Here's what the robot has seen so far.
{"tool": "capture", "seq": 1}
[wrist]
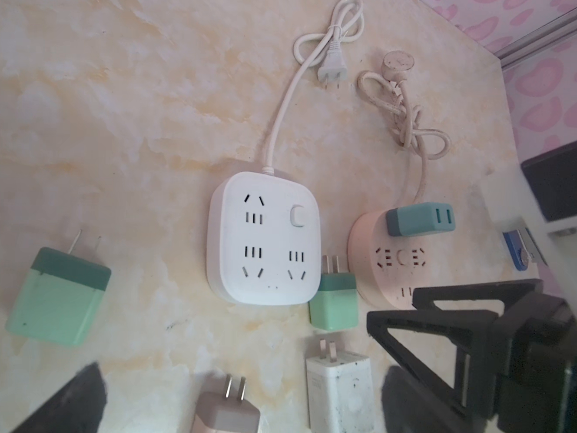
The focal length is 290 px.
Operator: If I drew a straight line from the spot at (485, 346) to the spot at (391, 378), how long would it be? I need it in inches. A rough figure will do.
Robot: 4
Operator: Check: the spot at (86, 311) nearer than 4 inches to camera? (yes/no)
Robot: No.
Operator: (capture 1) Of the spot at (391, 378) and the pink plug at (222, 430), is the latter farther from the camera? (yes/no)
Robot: Yes.
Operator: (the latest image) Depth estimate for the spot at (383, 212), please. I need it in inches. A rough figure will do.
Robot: 13
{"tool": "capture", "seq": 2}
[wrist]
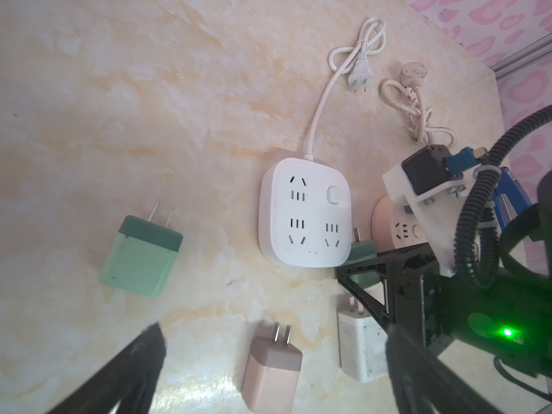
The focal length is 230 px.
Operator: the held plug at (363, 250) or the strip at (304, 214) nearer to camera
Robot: strip
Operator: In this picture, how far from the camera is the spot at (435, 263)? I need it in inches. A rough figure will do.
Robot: 7
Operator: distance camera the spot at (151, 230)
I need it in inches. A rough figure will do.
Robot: 6
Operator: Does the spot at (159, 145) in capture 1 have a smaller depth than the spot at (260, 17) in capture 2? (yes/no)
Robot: Yes.
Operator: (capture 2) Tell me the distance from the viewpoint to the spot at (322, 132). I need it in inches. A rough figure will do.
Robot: 11
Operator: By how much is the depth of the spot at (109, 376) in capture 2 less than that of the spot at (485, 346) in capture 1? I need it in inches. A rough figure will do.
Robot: 4
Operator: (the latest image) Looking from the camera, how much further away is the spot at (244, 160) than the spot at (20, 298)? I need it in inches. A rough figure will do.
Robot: 3
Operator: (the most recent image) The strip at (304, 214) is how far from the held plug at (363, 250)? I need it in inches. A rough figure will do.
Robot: 3
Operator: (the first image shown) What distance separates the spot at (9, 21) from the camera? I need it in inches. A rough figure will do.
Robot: 7
